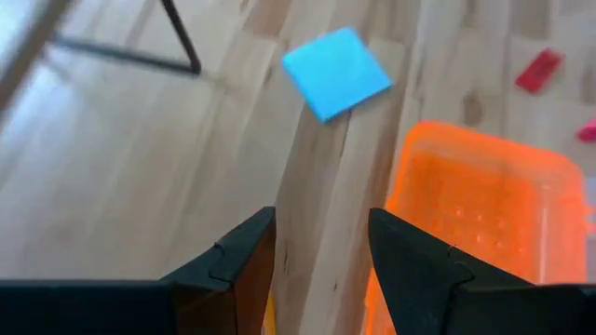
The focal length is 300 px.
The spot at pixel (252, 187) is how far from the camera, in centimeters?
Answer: around 24.9cm
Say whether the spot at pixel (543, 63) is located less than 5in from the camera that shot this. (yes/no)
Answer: no
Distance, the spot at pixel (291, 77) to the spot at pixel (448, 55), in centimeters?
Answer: around 15.6cm
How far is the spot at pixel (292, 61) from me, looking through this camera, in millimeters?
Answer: around 283mm
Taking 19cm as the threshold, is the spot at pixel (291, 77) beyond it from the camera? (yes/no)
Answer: yes
